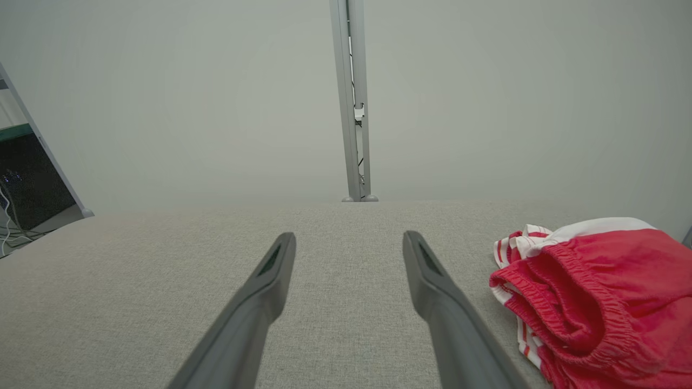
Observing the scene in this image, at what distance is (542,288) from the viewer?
0.22 meters

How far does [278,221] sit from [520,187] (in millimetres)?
677

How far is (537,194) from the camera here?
0.74 m

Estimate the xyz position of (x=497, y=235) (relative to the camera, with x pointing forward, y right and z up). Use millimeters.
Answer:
(365, 211, -29)

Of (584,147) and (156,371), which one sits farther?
(584,147)

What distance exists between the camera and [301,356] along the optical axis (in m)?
0.23

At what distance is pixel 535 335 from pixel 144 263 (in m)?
0.48

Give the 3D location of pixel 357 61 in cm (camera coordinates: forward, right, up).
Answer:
(64.1, 2.8, 37.2)

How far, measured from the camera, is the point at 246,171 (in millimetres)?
797

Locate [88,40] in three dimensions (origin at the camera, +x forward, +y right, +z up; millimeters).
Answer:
(654, -670, 455)

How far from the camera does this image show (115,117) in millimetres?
749

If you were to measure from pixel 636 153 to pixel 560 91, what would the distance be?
28.1cm

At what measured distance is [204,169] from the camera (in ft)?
2.65

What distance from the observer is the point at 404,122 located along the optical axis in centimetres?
69.3

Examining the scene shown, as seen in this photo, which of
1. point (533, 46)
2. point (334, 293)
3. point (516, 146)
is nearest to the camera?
point (334, 293)

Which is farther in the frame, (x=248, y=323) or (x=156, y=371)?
(x=156, y=371)

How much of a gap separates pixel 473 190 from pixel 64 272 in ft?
2.92

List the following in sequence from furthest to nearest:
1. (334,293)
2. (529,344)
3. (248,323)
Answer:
1. (334,293)
2. (529,344)
3. (248,323)

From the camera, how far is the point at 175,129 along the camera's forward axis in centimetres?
75.6

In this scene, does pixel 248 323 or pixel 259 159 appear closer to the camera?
pixel 248 323

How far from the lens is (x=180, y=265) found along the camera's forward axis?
35.9 cm

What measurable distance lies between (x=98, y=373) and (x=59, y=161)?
0.98 meters

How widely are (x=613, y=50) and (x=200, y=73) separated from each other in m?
0.99
